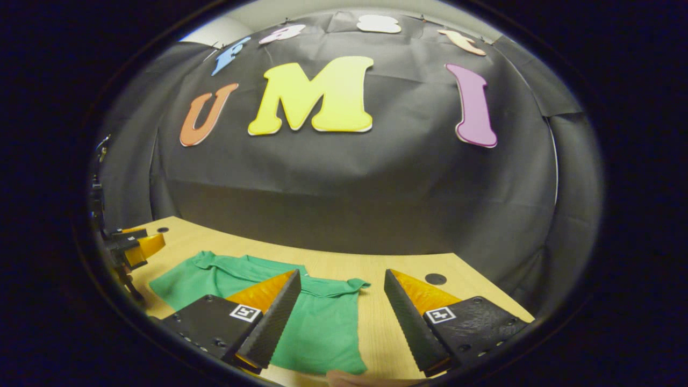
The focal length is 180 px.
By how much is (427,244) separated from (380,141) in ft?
1.109

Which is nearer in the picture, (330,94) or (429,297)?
(429,297)

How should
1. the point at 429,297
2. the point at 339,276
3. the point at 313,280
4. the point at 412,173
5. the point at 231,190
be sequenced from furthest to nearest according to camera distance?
1. the point at 231,190
2. the point at 412,173
3. the point at 339,276
4. the point at 313,280
5. the point at 429,297

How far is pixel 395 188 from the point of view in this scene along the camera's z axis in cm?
38.9

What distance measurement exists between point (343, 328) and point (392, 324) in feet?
0.262

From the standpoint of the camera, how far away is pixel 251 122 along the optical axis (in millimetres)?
405

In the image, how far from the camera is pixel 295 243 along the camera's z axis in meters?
0.453

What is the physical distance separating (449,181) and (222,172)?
0.628 metres

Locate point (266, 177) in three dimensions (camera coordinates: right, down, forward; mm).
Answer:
(-202, -60, 409)

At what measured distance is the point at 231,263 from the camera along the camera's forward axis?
0.293 meters

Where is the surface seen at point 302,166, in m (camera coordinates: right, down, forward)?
(-0.101, -0.085, 0.399)

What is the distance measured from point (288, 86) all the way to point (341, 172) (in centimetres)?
35.0

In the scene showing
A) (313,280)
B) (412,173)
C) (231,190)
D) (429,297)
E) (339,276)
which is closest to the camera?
(429,297)

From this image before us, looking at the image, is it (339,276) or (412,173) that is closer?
(339,276)

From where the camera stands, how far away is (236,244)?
415mm

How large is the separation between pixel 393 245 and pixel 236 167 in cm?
50.0

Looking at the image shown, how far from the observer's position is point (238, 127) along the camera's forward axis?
1.336 ft

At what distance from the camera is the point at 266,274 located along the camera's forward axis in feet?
0.963

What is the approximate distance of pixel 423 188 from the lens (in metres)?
0.382

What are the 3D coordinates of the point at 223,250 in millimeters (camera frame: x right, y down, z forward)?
(-334, 162, 367)

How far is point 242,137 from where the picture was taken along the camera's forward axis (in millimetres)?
407

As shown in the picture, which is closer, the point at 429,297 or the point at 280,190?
the point at 429,297

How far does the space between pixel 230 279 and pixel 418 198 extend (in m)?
0.464
